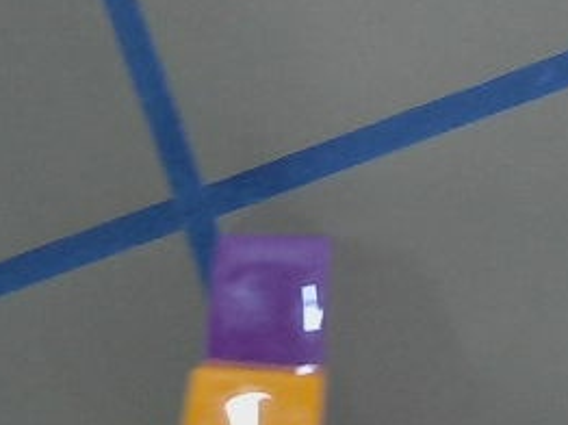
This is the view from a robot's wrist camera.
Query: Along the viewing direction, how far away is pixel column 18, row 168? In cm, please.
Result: 30.3 cm from the camera.
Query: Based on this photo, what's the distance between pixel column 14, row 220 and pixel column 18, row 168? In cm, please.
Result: ~1.6 cm
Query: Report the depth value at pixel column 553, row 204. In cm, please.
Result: Looks like 28.5 cm.
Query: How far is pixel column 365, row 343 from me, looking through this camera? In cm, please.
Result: Close to 29.1 cm.
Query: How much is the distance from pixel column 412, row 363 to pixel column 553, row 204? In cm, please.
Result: My estimate is 6.1 cm.
